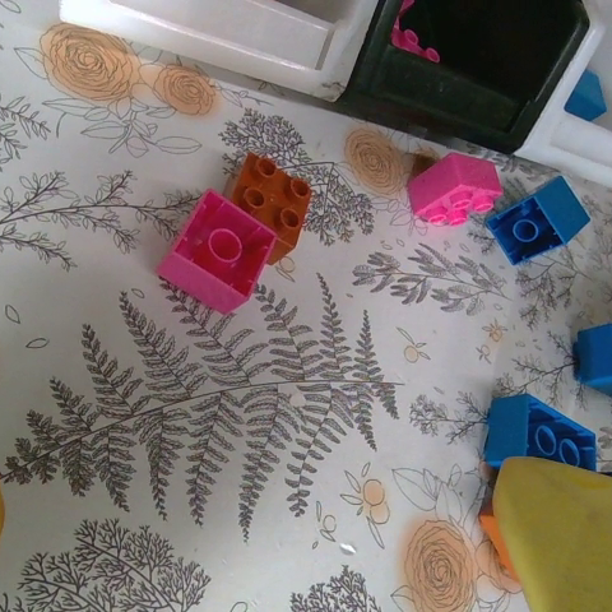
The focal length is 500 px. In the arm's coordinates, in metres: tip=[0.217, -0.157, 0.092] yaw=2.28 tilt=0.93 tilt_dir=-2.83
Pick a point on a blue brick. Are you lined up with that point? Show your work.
Blue brick: at (543, 222)
Going straight down, the gripper lands at: (134, 496)
Error right in the picture ≈ 0.209 m
Error up in the picture ≈ 0.138 m
Picture right, in the arm's axes = (cos(yaw), sin(yaw)) = (cos(2.28), sin(2.28)) = (-0.651, 0.759)
Picture up, in the arm's axes = (-sin(yaw), cos(yaw)) = (-0.759, -0.651)
Move = error right * picture right + error up * picture up = 0.209 * (-0.651, 0.759) + 0.138 * (-0.759, -0.651) = (-0.241, 0.069) m
Target = tip + move = (0.217, -0.157) + (-0.241, 0.069) = (-0.024, -0.088) m
Length of the move = sqrt((-0.241)^2 + 0.069^2) = 0.251 m
Lined up (within 0.02 m)? 0.251 >= 0.02, so no
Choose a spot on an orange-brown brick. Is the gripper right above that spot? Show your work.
Orange-brown brick: at (265, 191)
Going straight down, the gripper lands at: (134, 496)
Error right in the picture ≈ 0.039 m
Error up in the picture ≈ 0.111 m
Picture right, in the arm's axes = (cos(yaw), sin(yaw)) = (cos(2.28), sin(2.28)) = (-0.651, 0.759)
Picture up, in the arm's axes = (-sin(yaw), cos(yaw)) = (-0.759, -0.651)
Move = error right * picture right + error up * picture up = 0.039 * (-0.651, 0.759) + 0.111 * (-0.759, -0.651) = (-0.110, -0.043) m
Target = tip + move = (0.217, -0.157) + (-0.110, -0.043) = (0.107, -0.200) m
Length of the move = sqrt((-0.110)^2 + (-0.043)^2) = 0.118 m
Lined up (within 0.02 m)? 0.118 >= 0.02, so no
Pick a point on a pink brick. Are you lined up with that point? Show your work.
Pink brick: at (214, 262)
Going straight down, the gripper lands at: (134, 496)
Error right in the picture ≈ 0.017 m
Error up in the picture ≈ 0.076 m
Picture right, in the arm's axes = (cos(yaw), sin(yaw)) = (cos(2.28), sin(2.28)) = (-0.651, 0.759)
Picture up, in the arm's axes = (-sin(yaw), cos(yaw)) = (-0.759, -0.651)
Move = error right * picture right + error up * picture up = 0.017 * (-0.651, 0.759) + 0.076 * (-0.759, -0.651) = (-0.069, -0.037) m
Target = tip + move = (0.217, -0.157) + (-0.069, -0.037) = (0.148, -0.194) m
Length of the move = sqrt((-0.069)^2 + (-0.037)^2) = 0.078 m
Lined up (within 0.02 m)? 0.078 >= 0.02, so no
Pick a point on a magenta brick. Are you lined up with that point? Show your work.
Magenta brick: at (460, 185)
Going straight down, the gripper lands at: (134, 496)
Error right in the picture ≈ 0.138 m
Error up in the picture ≈ 0.137 m
Picture right, in the arm's axes = (cos(yaw), sin(yaw)) = (cos(2.28), sin(2.28)) = (-0.651, 0.759)
Picture up, in the arm's axes = (-sin(yaw), cos(yaw)) = (-0.759, -0.651)
Move = error right * picture right + error up * picture up = 0.138 * (-0.651, 0.759) + 0.137 * (-0.759, -0.651) = (-0.194, 0.016) m
Target = tip + move = (0.217, -0.157) + (-0.194, 0.016) = (0.023, -0.141) m
Length of the move = sqrt((-0.194)^2 + 0.016^2) = 0.195 m
Lined up (within 0.02 m)? 0.195 >= 0.02, so no
